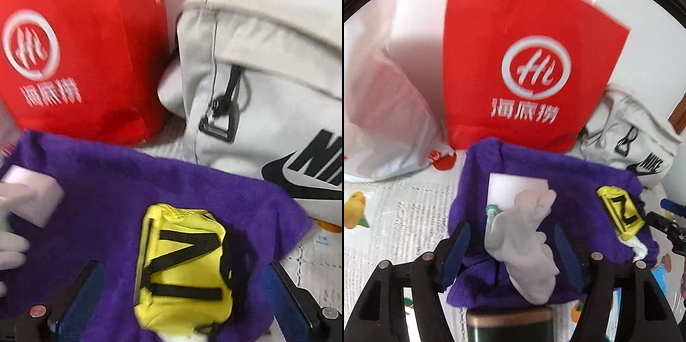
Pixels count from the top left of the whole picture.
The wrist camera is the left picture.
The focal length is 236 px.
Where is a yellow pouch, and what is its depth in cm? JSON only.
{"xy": [184, 270], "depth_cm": 16.6}
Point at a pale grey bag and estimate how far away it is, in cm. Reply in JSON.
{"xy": [313, 95], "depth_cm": 14.0}
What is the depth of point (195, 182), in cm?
21.6
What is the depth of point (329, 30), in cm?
11.6
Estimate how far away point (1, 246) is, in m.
0.177
